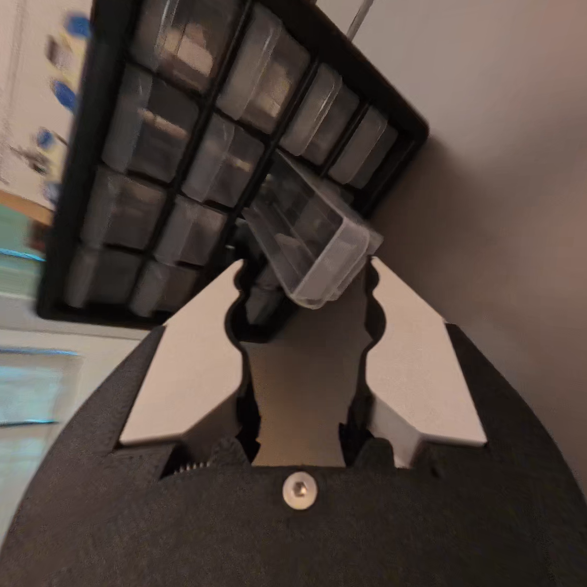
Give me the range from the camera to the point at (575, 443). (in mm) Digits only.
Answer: 132
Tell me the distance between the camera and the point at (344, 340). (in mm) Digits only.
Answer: 260
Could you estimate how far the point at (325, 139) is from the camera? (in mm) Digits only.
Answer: 213
